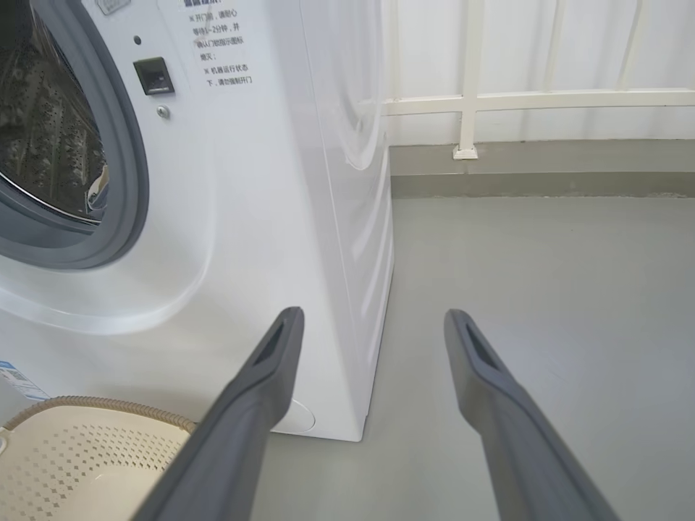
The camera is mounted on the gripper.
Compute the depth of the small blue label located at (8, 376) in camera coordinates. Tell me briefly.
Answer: 528 millimeters, roughly.
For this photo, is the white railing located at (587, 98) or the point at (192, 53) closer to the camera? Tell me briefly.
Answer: I'd say the point at (192, 53).
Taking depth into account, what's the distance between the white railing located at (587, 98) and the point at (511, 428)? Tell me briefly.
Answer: They're about 1079 millimeters apart.
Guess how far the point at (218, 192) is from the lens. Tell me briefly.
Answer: It's 256 millimeters away.
